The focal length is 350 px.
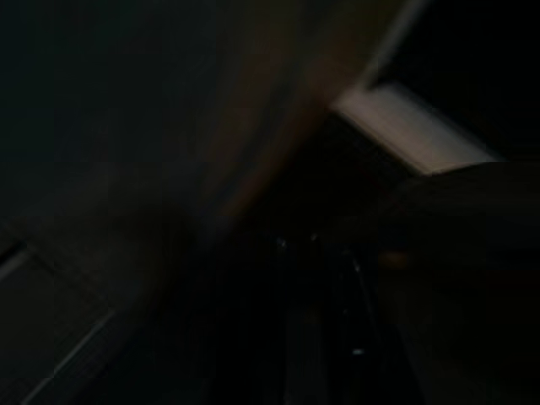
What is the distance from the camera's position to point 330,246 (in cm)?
9.5

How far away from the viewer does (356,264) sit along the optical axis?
0.09 m
